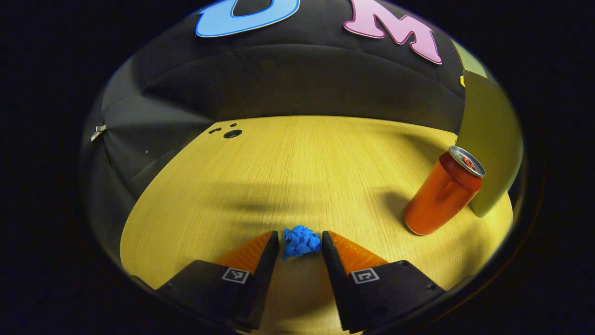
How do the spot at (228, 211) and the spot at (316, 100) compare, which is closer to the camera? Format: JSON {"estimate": "spot at (228, 211)"}
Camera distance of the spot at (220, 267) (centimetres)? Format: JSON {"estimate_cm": 6.4}
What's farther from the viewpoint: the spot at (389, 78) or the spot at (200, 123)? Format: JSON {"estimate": "spot at (200, 123)"}
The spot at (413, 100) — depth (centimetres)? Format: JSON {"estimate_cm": 32.9}
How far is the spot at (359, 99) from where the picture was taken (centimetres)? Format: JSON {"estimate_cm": 36.2}
